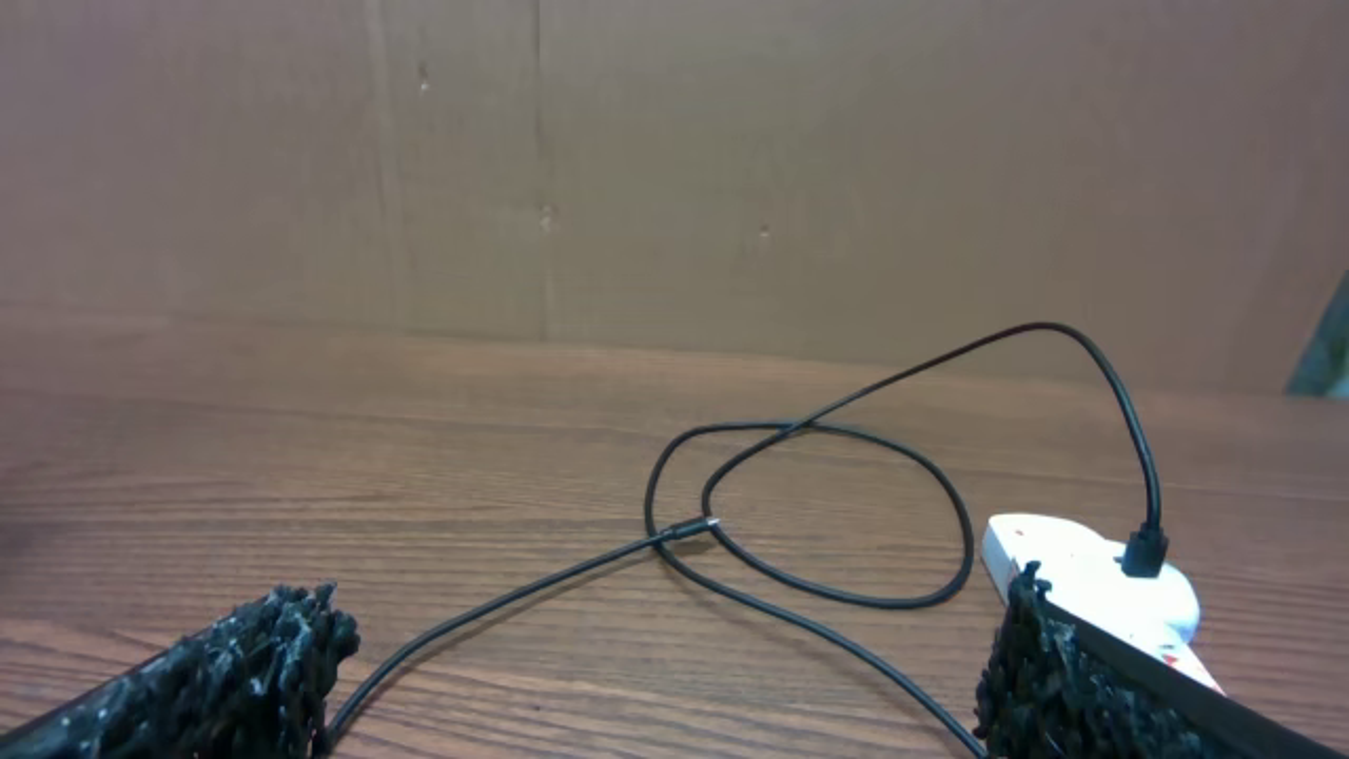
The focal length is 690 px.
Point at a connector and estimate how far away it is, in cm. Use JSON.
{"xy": [1145, 551], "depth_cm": 28.4}
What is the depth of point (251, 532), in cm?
38.5
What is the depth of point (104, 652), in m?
0.31
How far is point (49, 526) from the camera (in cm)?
38.5
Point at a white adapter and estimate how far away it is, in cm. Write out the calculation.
Location: (1141, 608)
Endpoints: (984, 539), (1196, 627)
Span in pixels = sqrt((1196 - 984)**2 + (627 - 539)**2) = 230 px
Real span ~ 10.2 cm
Distance = focal length * real span / span in pixels = 690 * 10.2 / 230 = 30.6 cm
